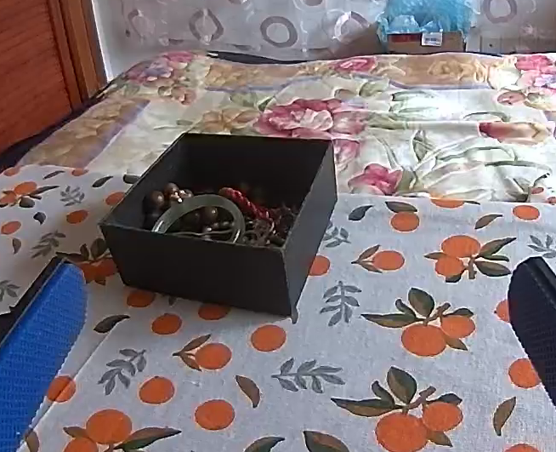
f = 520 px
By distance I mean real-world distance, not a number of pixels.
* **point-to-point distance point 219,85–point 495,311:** 1.24 m
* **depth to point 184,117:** 1.29 m
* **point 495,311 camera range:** 0.30 m
